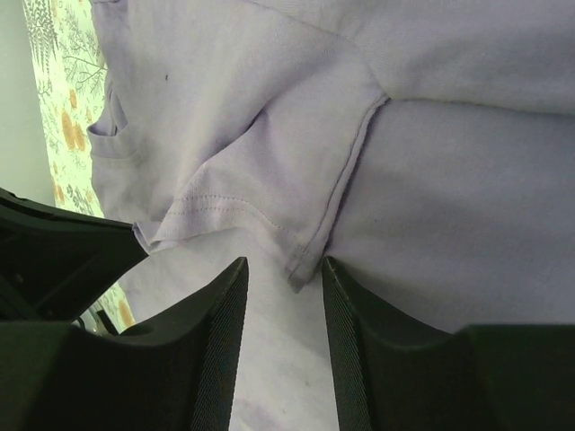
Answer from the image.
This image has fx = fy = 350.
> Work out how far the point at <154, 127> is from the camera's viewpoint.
The camera is 0.227 m from the point at <154, 127>.
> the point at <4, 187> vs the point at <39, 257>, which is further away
The point at <4, 187>, I'd say.
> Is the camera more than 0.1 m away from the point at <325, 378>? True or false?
true
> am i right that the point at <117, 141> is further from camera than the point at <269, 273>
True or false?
true
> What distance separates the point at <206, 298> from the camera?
Roughly 0.097 m from the viewpoint.
